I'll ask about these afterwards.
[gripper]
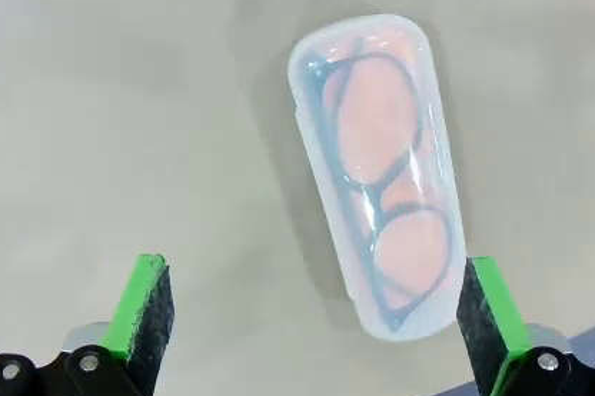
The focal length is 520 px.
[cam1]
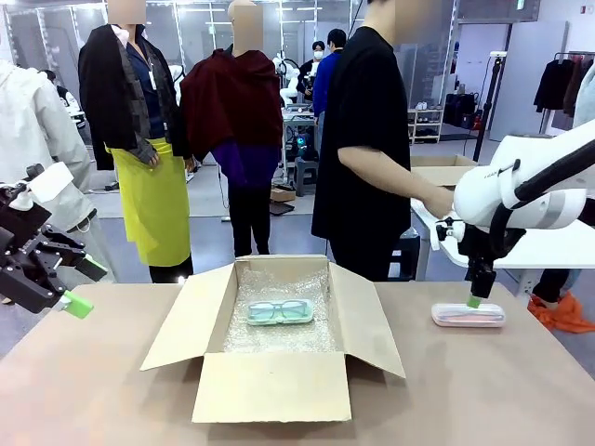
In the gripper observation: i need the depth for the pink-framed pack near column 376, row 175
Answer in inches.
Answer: around 9.7 in
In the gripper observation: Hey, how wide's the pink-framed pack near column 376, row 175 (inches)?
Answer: around 2.6 in
